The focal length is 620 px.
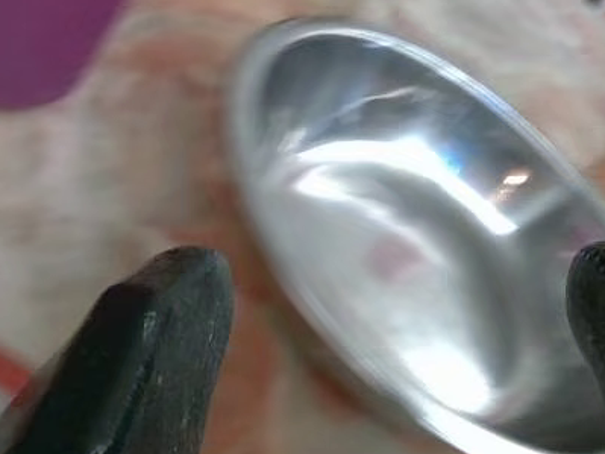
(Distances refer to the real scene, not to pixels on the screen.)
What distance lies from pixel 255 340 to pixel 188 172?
5.9 cm

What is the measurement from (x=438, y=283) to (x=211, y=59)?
0.118 meters

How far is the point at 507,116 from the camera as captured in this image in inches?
9.62

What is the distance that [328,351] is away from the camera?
0.146m

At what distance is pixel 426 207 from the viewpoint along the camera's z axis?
0.802 ft

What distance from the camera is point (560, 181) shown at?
24.5 cm

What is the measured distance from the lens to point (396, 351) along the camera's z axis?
0.623ft

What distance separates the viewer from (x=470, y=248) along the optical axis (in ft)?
0.800

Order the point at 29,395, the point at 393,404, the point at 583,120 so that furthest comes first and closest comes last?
the point at 583,120
the point at 393,404
the point at 29,395

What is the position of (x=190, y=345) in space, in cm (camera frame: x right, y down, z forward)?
(-1.4, 1.5, 8.2)

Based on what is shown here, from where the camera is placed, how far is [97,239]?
6.39 inches

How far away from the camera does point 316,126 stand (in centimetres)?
21.5

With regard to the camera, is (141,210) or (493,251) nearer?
(141,210)

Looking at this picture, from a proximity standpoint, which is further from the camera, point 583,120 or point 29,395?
point 583,120

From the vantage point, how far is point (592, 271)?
0.302ft

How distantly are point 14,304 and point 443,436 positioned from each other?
0.332 ft

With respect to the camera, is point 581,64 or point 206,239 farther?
point 581,64

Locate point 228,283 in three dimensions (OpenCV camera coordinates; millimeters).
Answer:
(-12, 9, 105)

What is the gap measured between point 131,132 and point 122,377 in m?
0.138

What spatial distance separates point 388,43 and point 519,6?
17.34 inches

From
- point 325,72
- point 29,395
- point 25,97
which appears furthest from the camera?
point 325,72

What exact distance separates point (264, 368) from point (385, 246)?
0.244 ft

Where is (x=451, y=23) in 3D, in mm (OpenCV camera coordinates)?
(106, -144, 427)
